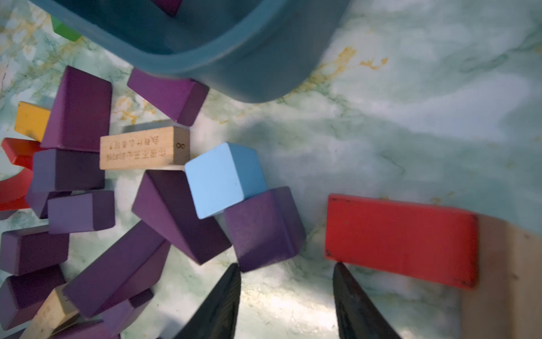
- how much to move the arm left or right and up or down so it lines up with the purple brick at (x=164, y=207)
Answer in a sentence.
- Pointing the fingers straight at the purple brick at (x=164, y=207) calls for a shift of 2.7 in left and 0.8 in up.
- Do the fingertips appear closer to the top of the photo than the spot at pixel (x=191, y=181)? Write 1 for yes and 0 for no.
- 0.
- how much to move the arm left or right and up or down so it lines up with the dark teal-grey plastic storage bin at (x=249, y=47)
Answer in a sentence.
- Pointing the fingers straight at the dark teal-grey plastic storage bin calls for a shift of 0.4 in left and 3.6 in up.
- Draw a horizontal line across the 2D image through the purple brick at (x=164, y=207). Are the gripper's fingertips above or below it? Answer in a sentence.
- The gripper's fingertips appear below the purple brick at (x=164, y=207) in the 2D image.
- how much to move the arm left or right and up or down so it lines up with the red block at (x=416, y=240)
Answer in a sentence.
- Pointing the fingers straight at the red block at (x=416, y=240) calls for a shift of 2.4 in right and 0.8 in up.
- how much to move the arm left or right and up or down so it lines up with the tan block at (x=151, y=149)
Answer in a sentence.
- Pointing the fingers straight at the tan block at (x=151, y=149) calls for a shift of 3.7 in left and 1.5 in up.
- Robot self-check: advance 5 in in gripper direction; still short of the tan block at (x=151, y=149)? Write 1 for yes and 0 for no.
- 0
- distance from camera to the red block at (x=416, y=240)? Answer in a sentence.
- Measured from the camera, the red block at (x=416, y=240) is 3.4 in away.
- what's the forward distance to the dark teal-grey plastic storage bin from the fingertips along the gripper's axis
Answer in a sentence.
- Only counting the approach direction, the dark teal-grey plastic storage bin is forward of the fingertip plane by 0.2 in.
